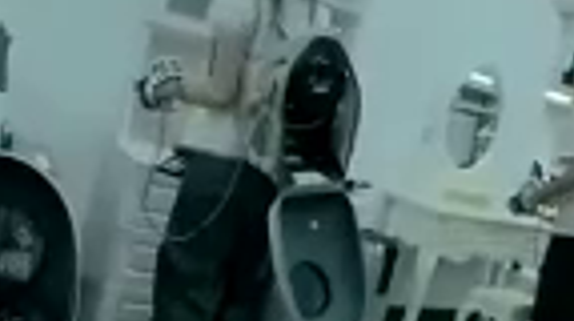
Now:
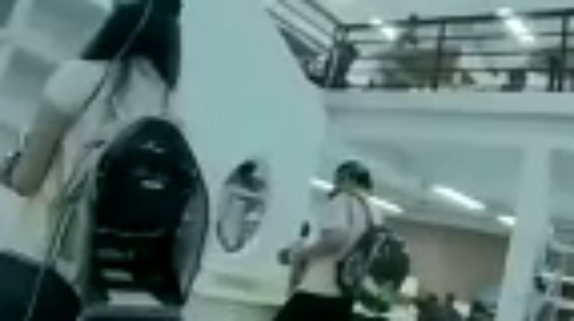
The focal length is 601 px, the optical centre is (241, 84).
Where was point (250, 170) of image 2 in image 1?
[479, 85]
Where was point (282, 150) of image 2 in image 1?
[512, 62]
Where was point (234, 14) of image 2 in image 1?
out of view
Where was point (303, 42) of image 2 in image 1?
out of view
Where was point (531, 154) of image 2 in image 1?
out of view
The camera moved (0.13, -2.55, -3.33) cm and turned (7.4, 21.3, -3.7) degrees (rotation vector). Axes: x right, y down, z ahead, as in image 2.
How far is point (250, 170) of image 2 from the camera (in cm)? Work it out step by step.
In image 1: (479, 85)
Lens distortion: too large to triangulate
Depth by eye ≈ 353.1 cm
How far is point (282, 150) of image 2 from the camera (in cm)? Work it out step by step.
In image 1: (512, 62)
Lens distortion: too large to triangulate
Depth by eye ≈ 375.5 cm
